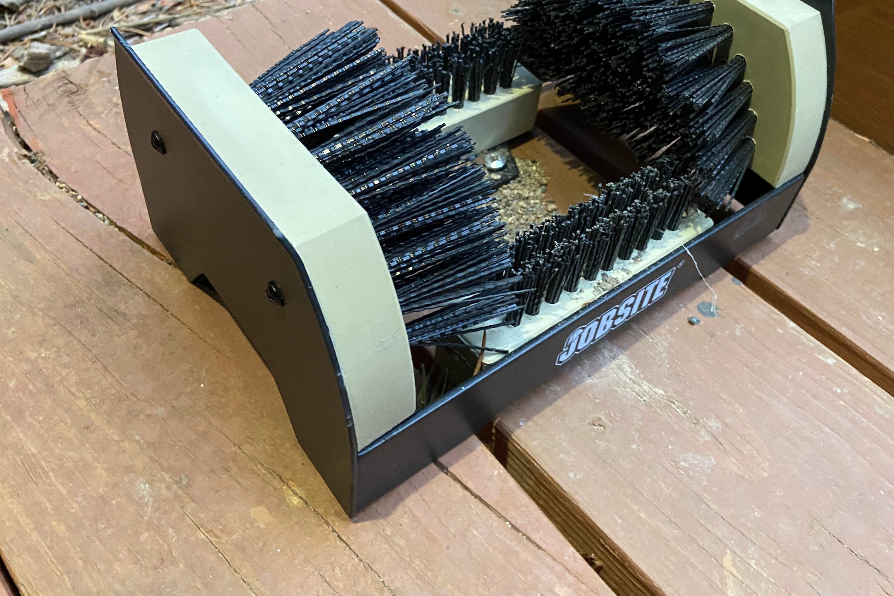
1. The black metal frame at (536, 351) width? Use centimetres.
26.2 cm.
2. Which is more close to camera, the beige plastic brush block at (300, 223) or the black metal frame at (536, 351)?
The beige plastic brush block.
